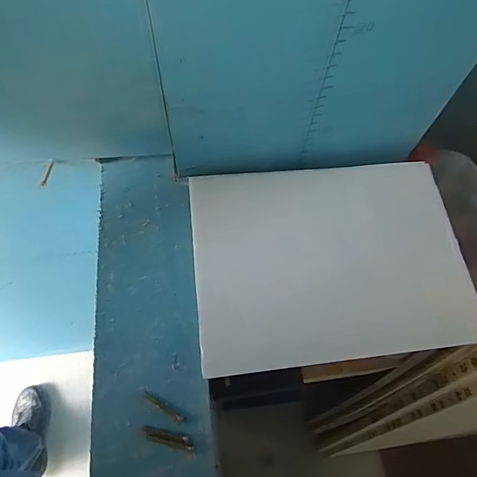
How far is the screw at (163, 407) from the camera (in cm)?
29.2
